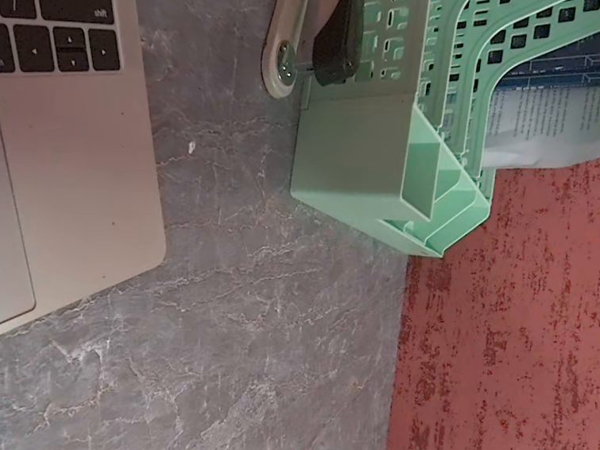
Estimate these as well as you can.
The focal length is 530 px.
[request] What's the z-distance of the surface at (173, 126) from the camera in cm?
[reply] ~30.4 cm
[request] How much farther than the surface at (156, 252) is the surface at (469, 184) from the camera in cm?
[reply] ~29.5 cm
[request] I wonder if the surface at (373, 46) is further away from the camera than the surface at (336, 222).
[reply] no
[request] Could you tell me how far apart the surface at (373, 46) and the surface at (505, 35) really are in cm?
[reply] ~26.6 cm
